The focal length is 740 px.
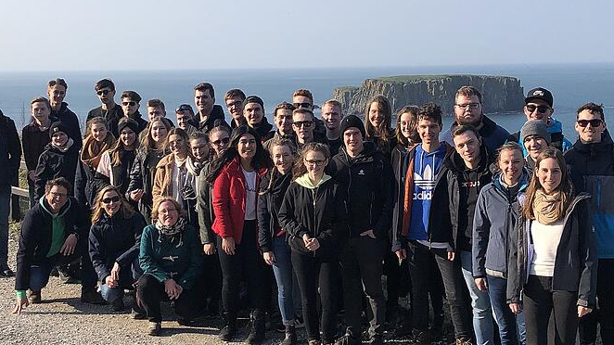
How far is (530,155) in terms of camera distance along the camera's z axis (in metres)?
5.32

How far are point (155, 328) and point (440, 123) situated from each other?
314 centimetres

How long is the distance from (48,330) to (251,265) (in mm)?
1988

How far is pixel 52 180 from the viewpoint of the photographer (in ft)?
25.3

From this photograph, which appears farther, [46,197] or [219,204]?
[46,197]

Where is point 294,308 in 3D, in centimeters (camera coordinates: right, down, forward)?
(-11, 121, 661)

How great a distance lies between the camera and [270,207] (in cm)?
620

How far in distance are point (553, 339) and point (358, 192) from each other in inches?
71.6

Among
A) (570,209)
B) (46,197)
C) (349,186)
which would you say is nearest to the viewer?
(570,209)

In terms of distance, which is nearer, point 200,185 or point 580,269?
point 580,269

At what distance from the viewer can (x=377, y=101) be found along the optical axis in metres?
6.29

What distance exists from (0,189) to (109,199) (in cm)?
222

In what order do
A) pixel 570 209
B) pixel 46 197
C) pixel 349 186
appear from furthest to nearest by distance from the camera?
pixel 46 197 > pixel 349 186 > pixel 570 209

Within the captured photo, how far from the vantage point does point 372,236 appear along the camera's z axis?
594 cm

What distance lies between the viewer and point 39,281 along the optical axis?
759 centimetres

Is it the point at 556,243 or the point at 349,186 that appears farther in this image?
the point at 349,186

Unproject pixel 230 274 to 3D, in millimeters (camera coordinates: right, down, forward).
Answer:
(-674, 894, 6523)

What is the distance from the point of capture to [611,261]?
5364 mm

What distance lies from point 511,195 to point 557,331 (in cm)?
95

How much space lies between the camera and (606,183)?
530 cm

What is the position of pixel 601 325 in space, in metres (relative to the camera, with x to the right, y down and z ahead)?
(2.20, 1.15, 5.54)

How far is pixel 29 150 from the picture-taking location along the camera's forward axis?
8.77 m

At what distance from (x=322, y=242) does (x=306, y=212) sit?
10.5 inches
